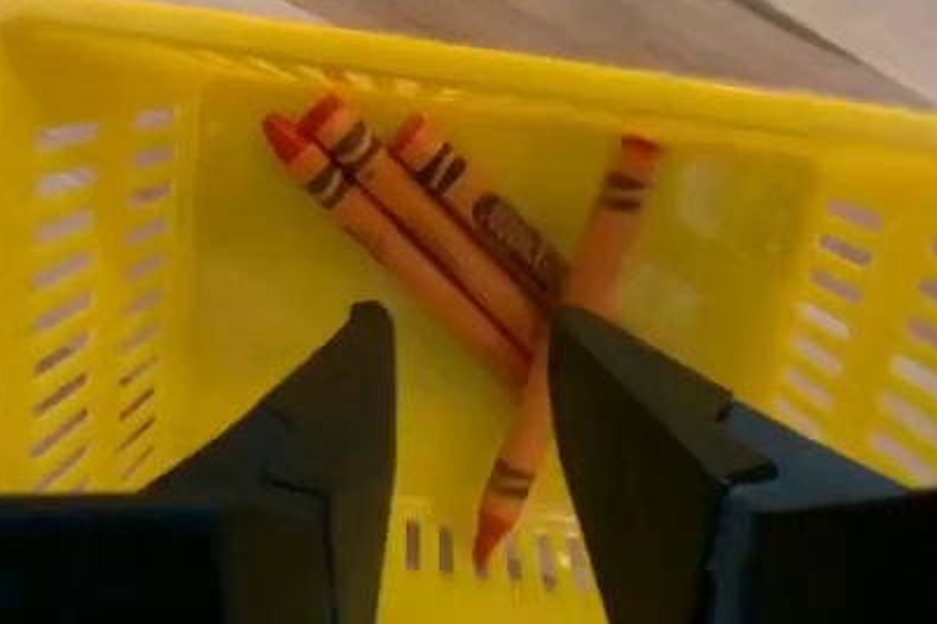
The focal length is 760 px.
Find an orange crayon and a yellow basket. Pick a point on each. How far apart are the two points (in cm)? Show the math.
Orange crayon: at (447, 174), depth ≈ 14.6 cm
Yellow basket: at (889, 251), depth ≈ 13.2 cm
Difference in the image plane ≈ 7.8 cm
Depth difference = 14.6 − 13.2 = 1.4 cm
Straight-line distance = √(difference in the image plane² + depth difference²) = √(7.8² + 1.4²) = 7.9 cm
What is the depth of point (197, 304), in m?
0.159
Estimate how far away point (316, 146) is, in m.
0.143
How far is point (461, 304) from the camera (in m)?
0.150
